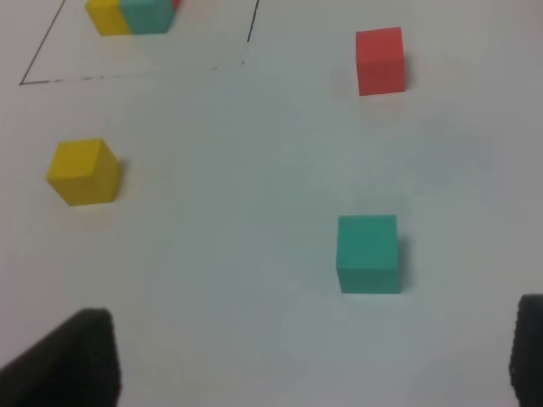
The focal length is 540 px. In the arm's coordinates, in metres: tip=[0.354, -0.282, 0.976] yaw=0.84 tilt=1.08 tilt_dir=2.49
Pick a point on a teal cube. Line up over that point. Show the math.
Teal cube: pixel (367, 254)
Spot straight below the gripper: below the picture
Offset right in the picture: about 0.019 m
Offset up in the picture: about 0.144 m
Picture right, in the arm's axes = (cos(yaw), sin(yaw)) = (cos(0.84), sin(0.84)) = (0.667, 0.745)
Picture up, in the arm's axes = (-sin(yaw), cos(yaw)) = (-0.745, 0.667)
Move = offset right * picture right + offset up * picture up = 0.019 * (0.667, 0.745) + 0.144 * (-0.745, 0.667) = (-0.095, 0.110) m
New position = tip + move = (0.354, -0.282) + (-0.095, 0.110) = (0.259, -0.172) m
Distance to move = sqrt((-0.095)^2 + 0.110^2) = 0.145 m
Lined up to begin with (within 0.02 m)? 0.145 >= 0.02, so no
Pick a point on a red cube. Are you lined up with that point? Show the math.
Red cube: pixel (379, 60)
Spot straight below the gripper: below the picture
Offset right in the picture: about 0.046 m
Offset up in the picture: about 0.329 m
Picture right, in the arm's axes = (cos(yaw), sin(yaw)) = (cos(0.84), sin(0.84)) = (0.667, 0.745)
Picture up, in the arm's axes = (-sin(yaw), cos(yaw)) = (-0.745, 0.667)
Move = offset right * picture right + offset up * picture up = 0.046 * (0.667, 0.745) + 0.329 * (-0.745, 0.667) = (-0.214, 0.254) m
New position = tip + move = (0.354, -0.282) + (-0.214, 0.254) = (0.140, -0.028) m
Distance to move = sqrt((-0.214)^2 + 0.254^2) = 0.332 m
Lined up (within 0.02 m)? 0.332 >= 0.02, so no
